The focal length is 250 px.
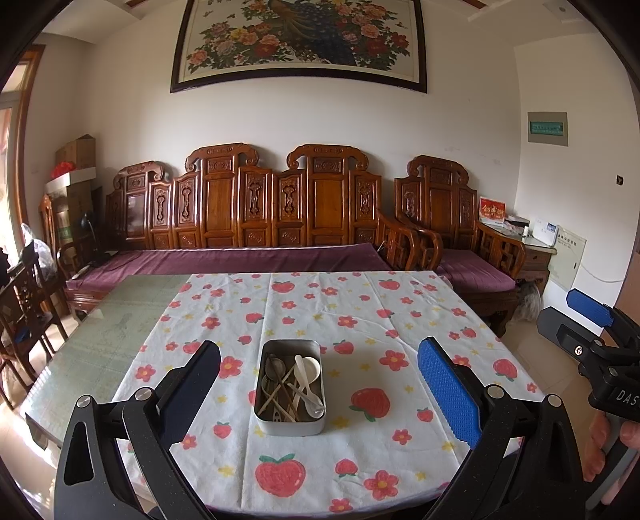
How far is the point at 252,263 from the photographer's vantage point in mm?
1293

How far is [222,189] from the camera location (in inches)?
56.99

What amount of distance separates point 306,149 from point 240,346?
1.282 m

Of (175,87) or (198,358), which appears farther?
(175,87)

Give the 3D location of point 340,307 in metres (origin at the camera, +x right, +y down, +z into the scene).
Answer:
(0.064, 0.108, 0.739)

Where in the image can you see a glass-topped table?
(100,340)

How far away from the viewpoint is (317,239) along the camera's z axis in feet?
5.117

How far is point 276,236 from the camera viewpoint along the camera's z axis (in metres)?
1.534

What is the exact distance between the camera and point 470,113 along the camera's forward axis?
134.1 cm

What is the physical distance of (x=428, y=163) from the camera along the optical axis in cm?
148.0

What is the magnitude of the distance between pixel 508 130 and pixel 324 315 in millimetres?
2200

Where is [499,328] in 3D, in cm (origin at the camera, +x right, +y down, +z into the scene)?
(116.5, 36.1, 124.9)

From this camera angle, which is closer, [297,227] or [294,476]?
[294,476]

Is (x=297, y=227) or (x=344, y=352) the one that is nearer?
(x=344, y=352)

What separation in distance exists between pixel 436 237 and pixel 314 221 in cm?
77.0

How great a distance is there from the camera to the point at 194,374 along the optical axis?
0.084 m

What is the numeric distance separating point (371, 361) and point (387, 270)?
2.526 ft

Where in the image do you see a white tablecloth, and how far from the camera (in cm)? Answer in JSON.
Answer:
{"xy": [360, 312], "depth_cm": 71.8}

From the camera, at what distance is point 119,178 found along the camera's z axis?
4.333ft
